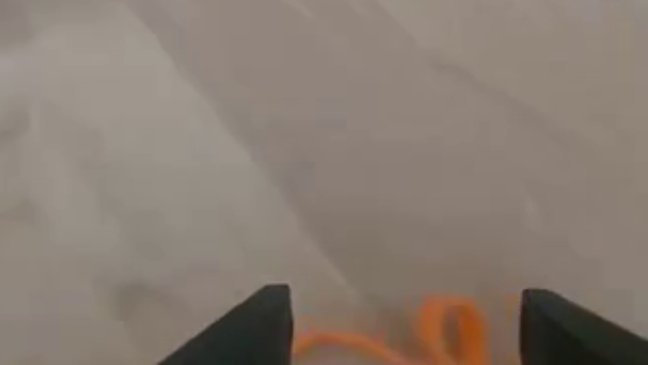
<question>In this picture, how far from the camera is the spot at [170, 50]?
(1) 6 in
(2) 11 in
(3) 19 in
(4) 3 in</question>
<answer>(1) 6 in</answer>
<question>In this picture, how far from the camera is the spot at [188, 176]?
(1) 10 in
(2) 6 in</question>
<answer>(2) 6 in</answer>
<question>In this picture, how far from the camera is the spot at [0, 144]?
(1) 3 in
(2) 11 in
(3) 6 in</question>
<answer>(3) 6 in</answer>
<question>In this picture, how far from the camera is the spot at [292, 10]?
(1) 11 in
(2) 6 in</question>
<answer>(2) 6 in</answer>
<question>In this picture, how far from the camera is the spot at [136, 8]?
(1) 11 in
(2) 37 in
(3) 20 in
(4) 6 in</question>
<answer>(4) 6 in</answer>
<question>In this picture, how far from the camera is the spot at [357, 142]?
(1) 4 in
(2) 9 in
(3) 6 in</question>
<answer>(3) 6 in</answer>
